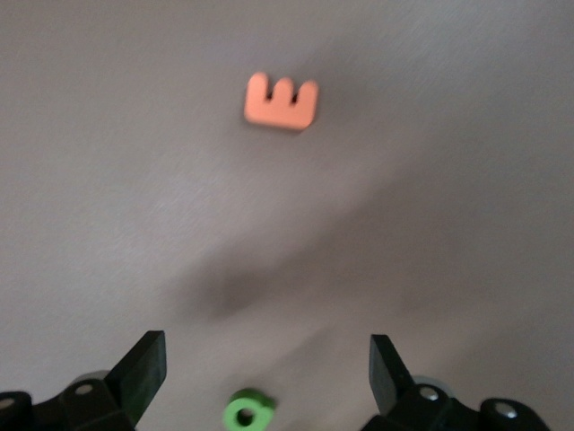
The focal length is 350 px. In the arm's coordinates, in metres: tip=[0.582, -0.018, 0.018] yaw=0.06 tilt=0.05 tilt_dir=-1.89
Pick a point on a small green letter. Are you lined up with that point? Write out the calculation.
Small green letter: at (248, 412)
Spot straight below the gripper: (271, 326)
Error right in the image ~ -0.015 m
Error up in the image ~ -0.053 m
Image right, in the arm's axes = (cos(yaw), sin(yaw)) = (cos(0.06), sin(0.06)) = (0.998, 0.060)
Image up, in the arm's axes = (-sin(yaw), cos(yaw)) = (-0.060, 0.998)
Move = error right * image right + error up * image up = -0.015 * (0.998, 0.060) + (-0.053) * (-0.060, 0.998) = (-0.012, -0.054) m
Target = tip + move = (0.582, -0.018) + (-0.012, -0.054) = (0.570, -0.072) m
Distance to move = sqrt((-0.012)**2 + (-0.054)**2) = 0.055 m
Lined up (within 0.02 m)? 0.055 >= 0.02, so no
